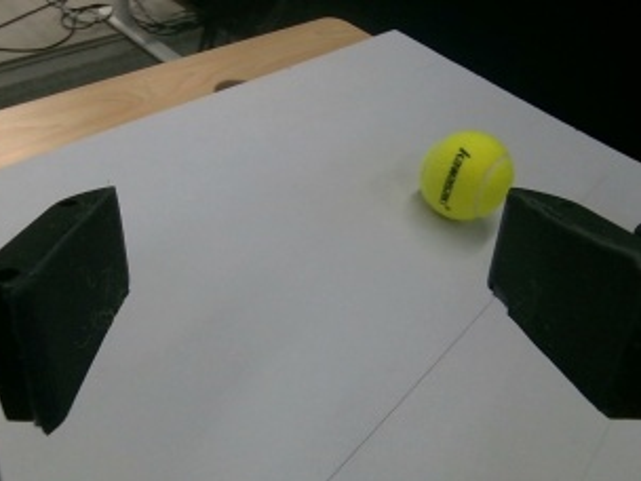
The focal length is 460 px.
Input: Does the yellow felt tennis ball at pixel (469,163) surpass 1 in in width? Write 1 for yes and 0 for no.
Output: 1
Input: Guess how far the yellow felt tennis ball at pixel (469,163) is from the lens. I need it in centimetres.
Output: 31.8 cm
